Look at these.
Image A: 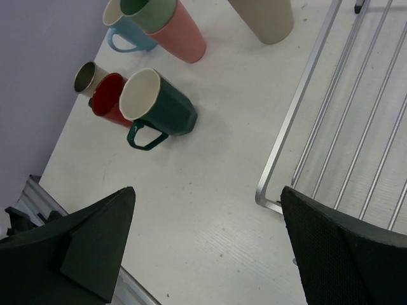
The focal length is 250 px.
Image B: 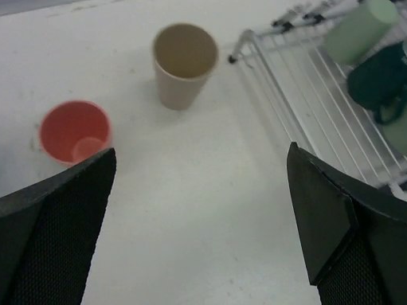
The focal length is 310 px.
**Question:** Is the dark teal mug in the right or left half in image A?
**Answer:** left

